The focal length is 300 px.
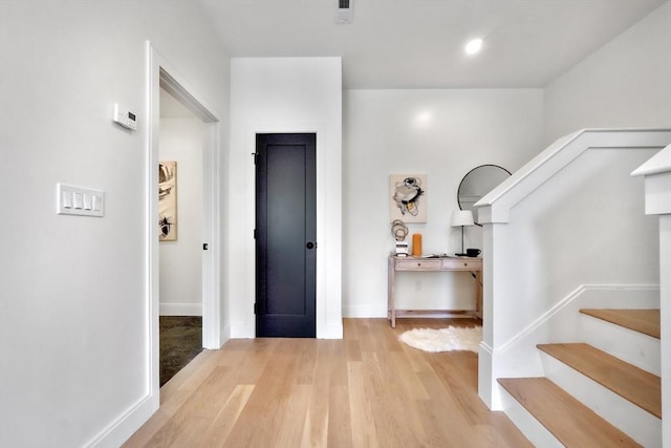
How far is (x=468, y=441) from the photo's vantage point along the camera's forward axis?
1544mm

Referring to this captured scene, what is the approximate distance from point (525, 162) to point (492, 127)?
2.11 ft

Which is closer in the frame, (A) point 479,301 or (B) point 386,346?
(B) point 386,346

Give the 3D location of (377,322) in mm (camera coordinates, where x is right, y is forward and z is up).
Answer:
(513, 3615, -1192)

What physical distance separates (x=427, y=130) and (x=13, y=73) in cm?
376

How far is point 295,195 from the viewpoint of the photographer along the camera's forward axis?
3.11m

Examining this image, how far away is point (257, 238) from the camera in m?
3.12

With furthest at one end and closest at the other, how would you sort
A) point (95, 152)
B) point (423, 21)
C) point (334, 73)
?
1. point (334, 73)
2. point (423, 21)
3. point (95, 152)

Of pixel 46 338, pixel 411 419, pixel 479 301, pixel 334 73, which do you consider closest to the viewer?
pixel 46 338

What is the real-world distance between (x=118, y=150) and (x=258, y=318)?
82.0 inches

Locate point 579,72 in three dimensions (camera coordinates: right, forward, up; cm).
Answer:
(272, 334, 169)

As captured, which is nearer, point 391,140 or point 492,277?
point 492,277

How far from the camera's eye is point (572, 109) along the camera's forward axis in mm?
3463

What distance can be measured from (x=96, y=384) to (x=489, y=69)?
14.2 feet

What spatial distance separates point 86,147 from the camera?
134cm

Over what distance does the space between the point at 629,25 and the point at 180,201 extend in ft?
17.2

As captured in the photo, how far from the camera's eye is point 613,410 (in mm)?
1372

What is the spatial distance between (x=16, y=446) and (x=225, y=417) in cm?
94

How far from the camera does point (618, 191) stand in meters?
1.79

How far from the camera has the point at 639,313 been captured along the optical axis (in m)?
1.74

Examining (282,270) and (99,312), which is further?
(282,270)

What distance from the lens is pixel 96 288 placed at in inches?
55.2

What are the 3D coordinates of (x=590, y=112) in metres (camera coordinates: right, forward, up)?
(2.76, 3.23, 1.20)
